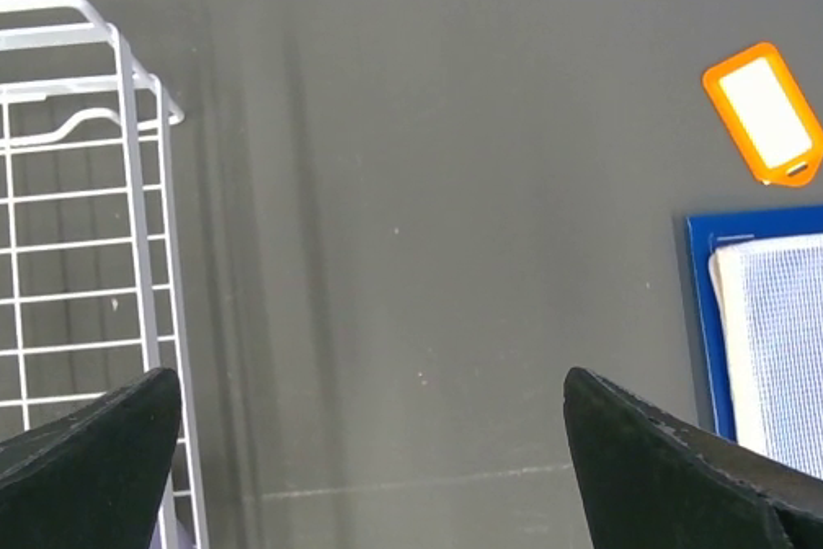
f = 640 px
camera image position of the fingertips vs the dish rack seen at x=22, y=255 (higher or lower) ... Lower
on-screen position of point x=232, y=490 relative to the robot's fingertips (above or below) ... Below
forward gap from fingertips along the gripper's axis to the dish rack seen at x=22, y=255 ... 17.6 centimeters
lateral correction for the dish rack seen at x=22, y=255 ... Left
